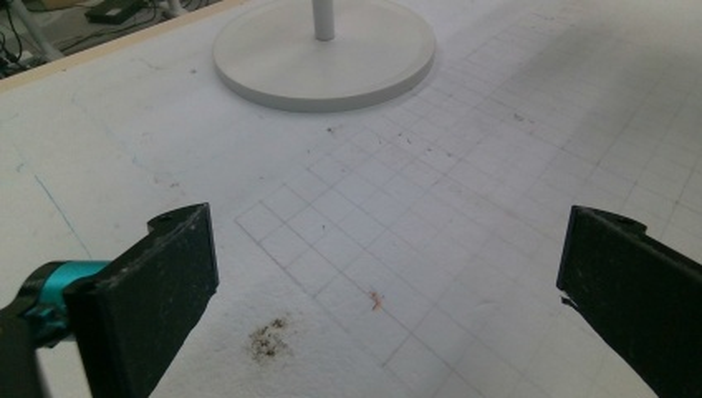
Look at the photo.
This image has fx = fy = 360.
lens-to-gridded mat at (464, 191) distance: 230 mm.
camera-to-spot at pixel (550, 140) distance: 261 mm.
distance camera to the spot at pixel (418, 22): 360 mm.
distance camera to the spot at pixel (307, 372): 161 mm.
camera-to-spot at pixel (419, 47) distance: 328 mm.
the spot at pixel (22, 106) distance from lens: 294 mm.
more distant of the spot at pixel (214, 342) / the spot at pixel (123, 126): The spot at pixel (123, 126).
